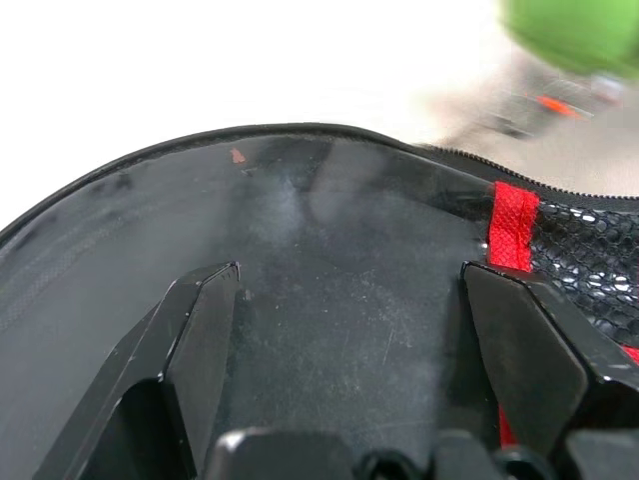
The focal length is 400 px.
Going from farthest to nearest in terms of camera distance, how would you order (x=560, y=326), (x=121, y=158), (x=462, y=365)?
1. (x=121, y=158)
2. (x=462, y=365)
3. (x=560, y=326)

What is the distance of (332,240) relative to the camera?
0.373ft

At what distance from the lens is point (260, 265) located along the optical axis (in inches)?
4.37

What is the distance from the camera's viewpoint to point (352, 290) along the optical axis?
0.349 feet

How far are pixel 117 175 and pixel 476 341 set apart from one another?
0.116 m

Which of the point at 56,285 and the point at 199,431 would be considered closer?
the point at 199,431

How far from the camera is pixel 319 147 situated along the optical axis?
0.413 ft

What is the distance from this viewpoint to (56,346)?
0.102m

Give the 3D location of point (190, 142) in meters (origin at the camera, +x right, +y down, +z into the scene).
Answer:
(-0.043, -0.033, 0.130)

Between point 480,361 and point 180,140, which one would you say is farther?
point 180,140

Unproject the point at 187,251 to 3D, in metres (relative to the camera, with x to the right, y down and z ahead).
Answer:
(-0.038, 0.003, 0.114)

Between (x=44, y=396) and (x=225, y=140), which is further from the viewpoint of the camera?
(x=225, y=140)

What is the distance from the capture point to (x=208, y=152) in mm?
127

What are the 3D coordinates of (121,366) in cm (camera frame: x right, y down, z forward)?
(-3.1, 2.0, 6.1)

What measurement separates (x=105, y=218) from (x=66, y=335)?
0.036 meters

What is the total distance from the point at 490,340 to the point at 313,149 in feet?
0.249

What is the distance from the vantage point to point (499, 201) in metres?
0.110

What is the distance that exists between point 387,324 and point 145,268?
0.228 ft

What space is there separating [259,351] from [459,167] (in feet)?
0.259

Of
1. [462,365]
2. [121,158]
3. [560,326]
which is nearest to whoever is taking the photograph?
[560,326]

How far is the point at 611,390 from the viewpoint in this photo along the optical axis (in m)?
0.058

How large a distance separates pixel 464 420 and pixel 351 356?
3.0 centimetres

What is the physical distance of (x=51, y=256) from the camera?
11.4cm
